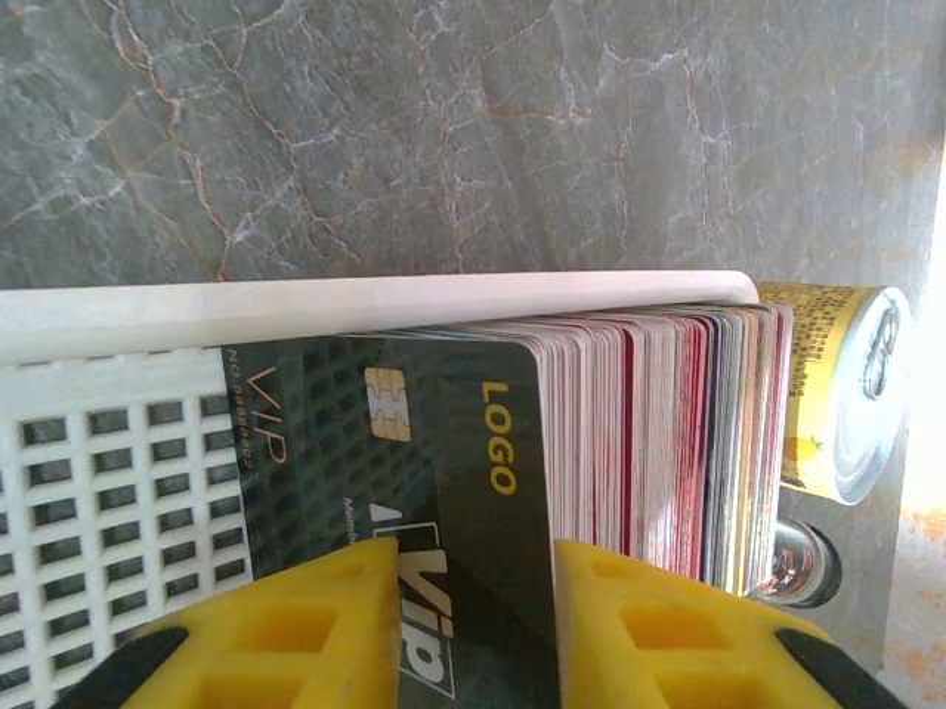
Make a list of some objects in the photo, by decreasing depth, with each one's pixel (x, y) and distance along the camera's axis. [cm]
yellow can: [846, 399]; 18.0 cm
white plastic basket: [120, 511]; 10.9 cm
black VIP card: [433, 445]; 8.6 cm

